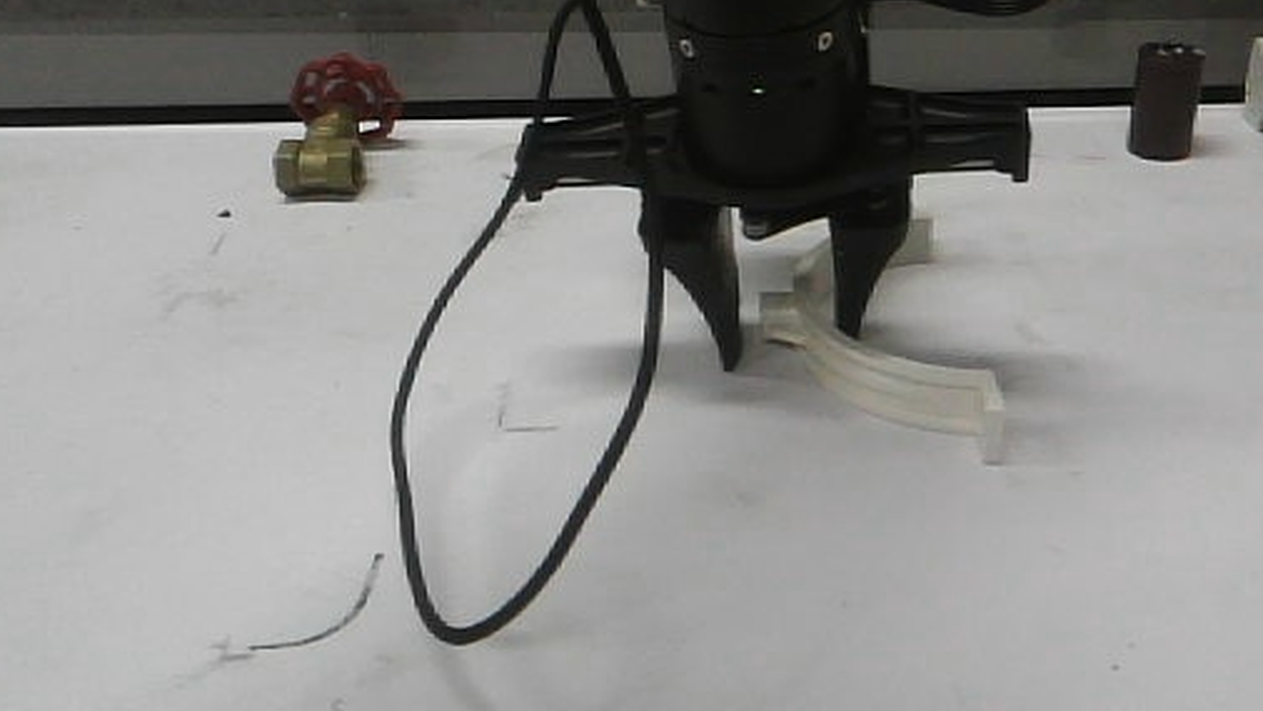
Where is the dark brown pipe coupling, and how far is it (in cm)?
(1169, 76), 57.4 cm
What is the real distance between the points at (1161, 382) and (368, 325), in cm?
29.1
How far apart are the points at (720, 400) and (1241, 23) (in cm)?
39.2
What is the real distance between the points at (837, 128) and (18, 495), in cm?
27.3
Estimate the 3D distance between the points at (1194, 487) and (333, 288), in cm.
33.2
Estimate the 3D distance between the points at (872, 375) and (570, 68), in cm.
31.8
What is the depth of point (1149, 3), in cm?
63.4
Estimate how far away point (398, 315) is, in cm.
47.2
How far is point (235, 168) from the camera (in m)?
0.608
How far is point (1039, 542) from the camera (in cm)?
35.0
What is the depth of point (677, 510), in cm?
36.5
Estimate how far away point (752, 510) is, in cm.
36.6
